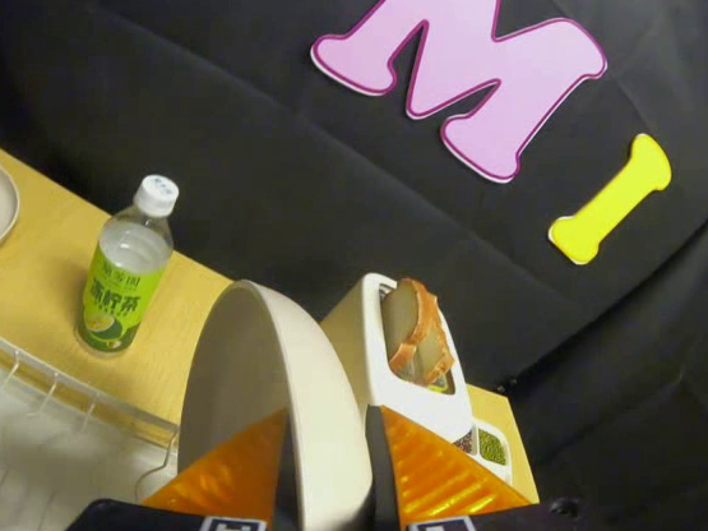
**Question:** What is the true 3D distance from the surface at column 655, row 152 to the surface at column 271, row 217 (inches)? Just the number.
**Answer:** 26.9

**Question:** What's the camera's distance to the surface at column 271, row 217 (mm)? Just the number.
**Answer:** 566

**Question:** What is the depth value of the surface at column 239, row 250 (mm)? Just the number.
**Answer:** 592

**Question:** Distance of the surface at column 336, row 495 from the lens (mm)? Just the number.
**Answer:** 87

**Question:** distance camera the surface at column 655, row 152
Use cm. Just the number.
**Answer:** 59.0

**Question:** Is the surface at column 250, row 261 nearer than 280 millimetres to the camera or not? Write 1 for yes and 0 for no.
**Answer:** 0

